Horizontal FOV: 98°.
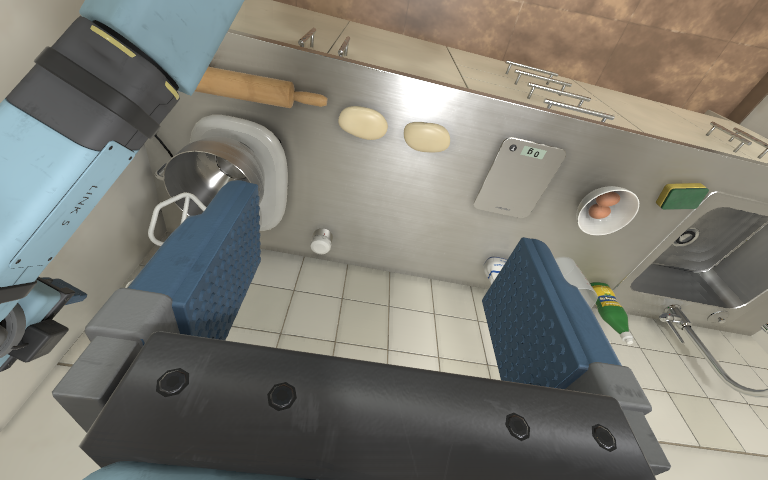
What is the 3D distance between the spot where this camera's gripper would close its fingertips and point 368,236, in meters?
0.937

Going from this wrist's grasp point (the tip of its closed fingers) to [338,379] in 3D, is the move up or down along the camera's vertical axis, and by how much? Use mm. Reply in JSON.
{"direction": "down", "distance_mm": 22}

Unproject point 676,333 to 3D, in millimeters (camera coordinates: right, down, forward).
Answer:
(989, 316, 1143)

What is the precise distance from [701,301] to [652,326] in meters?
0.192

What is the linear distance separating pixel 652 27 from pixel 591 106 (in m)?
0.720

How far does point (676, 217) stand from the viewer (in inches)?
38.71

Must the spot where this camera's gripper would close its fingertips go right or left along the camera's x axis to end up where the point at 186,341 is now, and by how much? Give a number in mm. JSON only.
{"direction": "left", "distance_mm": 36}

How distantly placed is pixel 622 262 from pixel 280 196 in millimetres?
1098

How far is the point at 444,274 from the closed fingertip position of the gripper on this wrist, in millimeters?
1063

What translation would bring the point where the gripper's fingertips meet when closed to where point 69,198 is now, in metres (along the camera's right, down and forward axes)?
(-0.239, -0.035, 0.125)

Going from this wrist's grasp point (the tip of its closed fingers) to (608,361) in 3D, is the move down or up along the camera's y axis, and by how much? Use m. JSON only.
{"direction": "down", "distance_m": 0.028}

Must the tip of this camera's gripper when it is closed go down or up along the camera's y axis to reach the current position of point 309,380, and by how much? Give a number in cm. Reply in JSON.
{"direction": "down", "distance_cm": 2.2}

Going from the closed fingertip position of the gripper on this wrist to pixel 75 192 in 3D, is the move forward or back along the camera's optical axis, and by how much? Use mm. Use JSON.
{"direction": "forward", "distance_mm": 127}

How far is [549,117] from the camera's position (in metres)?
0.808

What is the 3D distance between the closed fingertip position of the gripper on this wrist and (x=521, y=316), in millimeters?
54

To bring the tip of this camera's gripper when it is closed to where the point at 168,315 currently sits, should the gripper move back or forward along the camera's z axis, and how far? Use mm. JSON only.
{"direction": "back", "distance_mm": 58}

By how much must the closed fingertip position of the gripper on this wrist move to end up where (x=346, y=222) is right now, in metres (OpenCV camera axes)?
(-0.115, -0.057, 0.902)

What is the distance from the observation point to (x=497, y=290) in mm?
134

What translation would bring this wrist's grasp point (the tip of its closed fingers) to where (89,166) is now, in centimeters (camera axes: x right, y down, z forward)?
(-22.3, -5.9, 12.5)

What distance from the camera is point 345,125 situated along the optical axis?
0.812 meters
